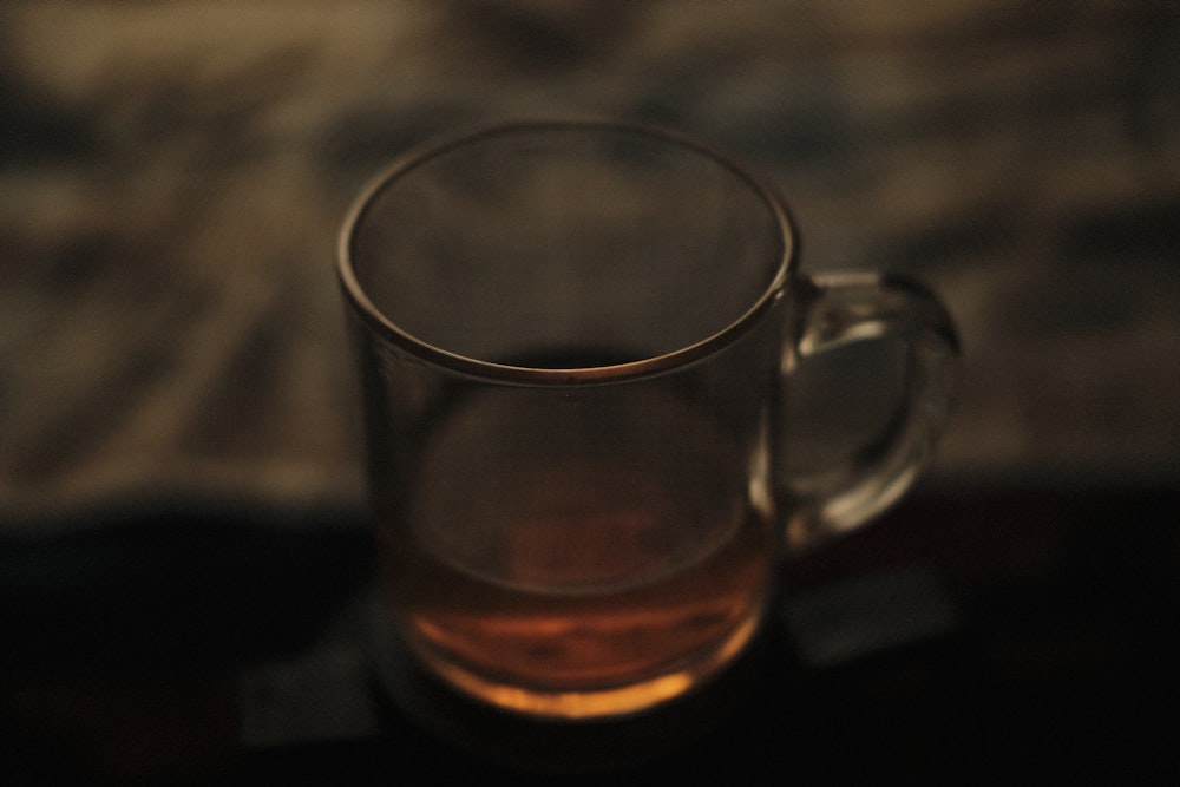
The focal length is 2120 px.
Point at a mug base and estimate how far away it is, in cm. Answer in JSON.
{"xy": [568, 732], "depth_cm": 39.0}
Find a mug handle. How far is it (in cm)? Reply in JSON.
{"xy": [917, 405], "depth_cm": 39.2}
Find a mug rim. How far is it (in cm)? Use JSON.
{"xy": [559, 373], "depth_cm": 33.8}
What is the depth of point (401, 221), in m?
0.382
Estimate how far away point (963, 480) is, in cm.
52.0
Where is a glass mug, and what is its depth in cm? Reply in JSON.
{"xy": [598, 410], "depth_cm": 35.5}
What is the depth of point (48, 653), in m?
0.472
